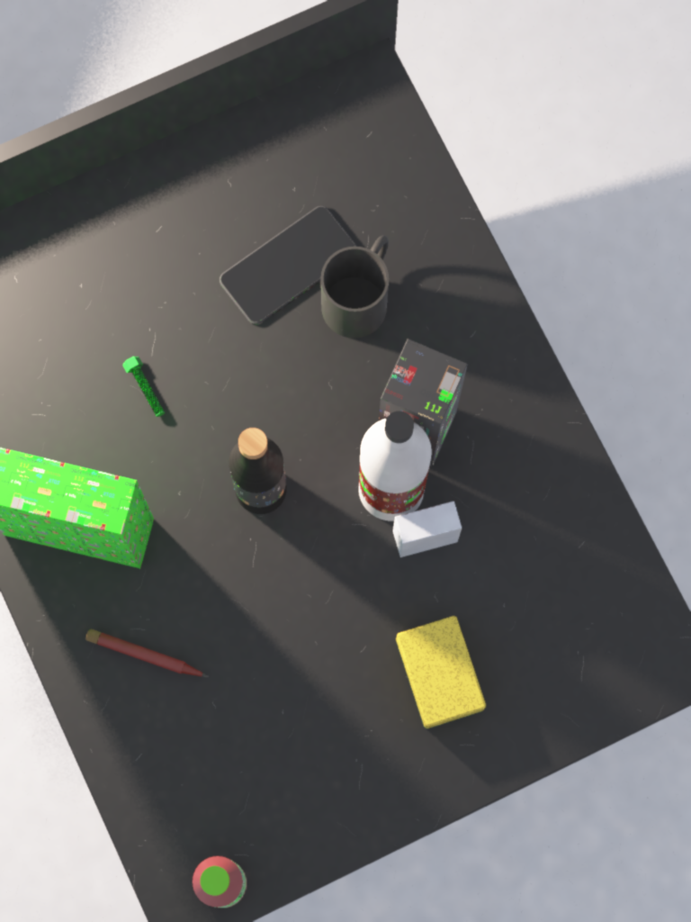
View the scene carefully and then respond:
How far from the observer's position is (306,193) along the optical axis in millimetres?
2379

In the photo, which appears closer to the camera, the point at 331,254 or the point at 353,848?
the point at 353,848

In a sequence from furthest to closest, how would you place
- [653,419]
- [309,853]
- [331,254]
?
[653,419] > [331,254] > [309,853]

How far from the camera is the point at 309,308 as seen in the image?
7.696ft

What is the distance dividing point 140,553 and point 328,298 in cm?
36.1

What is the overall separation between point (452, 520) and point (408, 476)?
0.128 meters

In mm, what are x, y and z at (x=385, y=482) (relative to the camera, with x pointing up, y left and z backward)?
(-23, -43, -2103)

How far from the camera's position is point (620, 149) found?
3308 mm

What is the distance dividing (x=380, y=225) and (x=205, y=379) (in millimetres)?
282

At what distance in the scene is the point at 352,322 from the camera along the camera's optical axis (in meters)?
2.278

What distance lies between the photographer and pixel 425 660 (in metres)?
2.214

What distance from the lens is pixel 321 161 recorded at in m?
2.389

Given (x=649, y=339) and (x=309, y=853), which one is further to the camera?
(x=649, y=339)

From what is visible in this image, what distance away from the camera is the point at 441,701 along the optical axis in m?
2.204

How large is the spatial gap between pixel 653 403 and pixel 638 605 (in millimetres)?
990

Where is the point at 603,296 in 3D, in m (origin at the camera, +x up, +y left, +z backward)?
(0.271, -0.425, -3.248)

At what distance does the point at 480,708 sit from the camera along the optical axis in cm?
220.3
